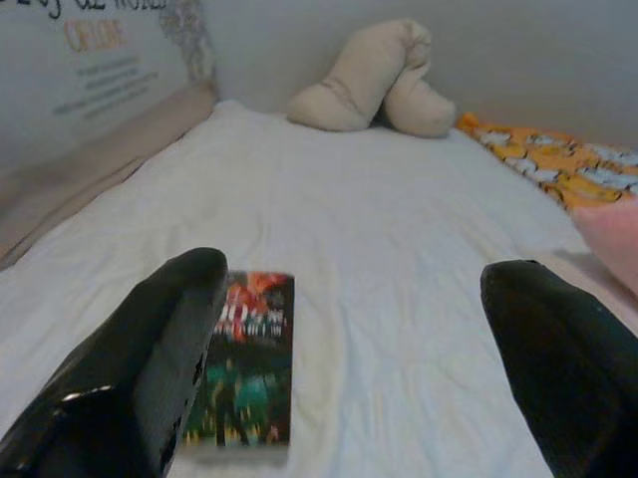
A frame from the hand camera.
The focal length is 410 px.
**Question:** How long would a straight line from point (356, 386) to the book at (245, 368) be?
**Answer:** 10 cm

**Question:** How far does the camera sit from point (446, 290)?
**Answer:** 50 cm

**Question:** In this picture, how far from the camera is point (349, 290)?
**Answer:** 48 cm

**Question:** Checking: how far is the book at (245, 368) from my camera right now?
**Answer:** 34 cm

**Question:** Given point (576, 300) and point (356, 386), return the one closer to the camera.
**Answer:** point (576, 300)

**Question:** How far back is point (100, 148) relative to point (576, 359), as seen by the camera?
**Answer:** 63 cm

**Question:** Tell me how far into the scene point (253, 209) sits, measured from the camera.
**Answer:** 65 cm

